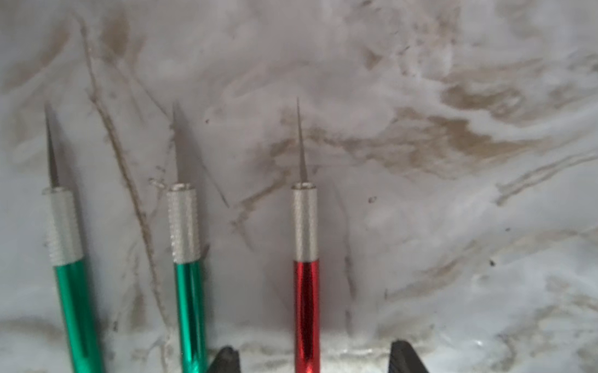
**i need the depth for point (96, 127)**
11.2 centimeters

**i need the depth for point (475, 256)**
11.2 centimeters

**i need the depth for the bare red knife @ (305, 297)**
11.2 centimeters

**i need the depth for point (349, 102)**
10.8 centimeters

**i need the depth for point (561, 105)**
10.5 centimeters

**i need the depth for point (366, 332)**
11.7 centimeters

